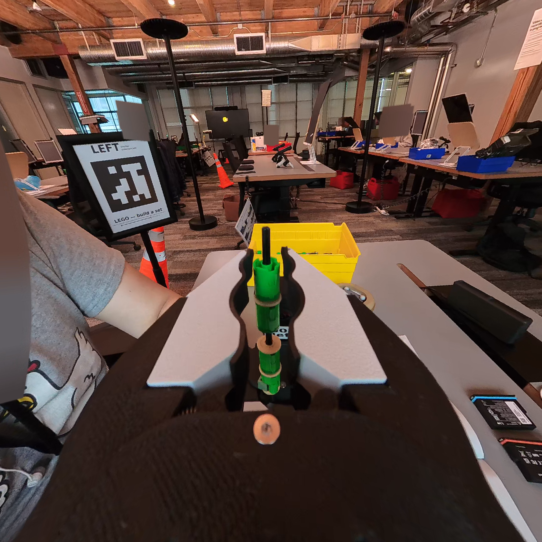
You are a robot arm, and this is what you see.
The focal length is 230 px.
1. Estimate, in the real 3D scene, the distance from the point at x=480, y=223 to the green stalk at x=266, y=315. (in m)
A string stretched from the point at x=480, y=223 to the green stalk at x=266, y=315 would measure 3.50 m.
2. Estimate, in the real 3D scene, the distance from the point at x=140, y=384 to the point at x=430, y=342. (in m)
A string stretched from the point at x=140, y=384 to the point at x=430, y=342 would measure 0.50 m.
3. Estimate, in the real 3D scene, the distance from the point at x=64, y=149 to the point at x=371, y=178. (in m)
A string stretched from the point at x=64, y=149 to the point at x=371, y=178 would measure 4.02 m.
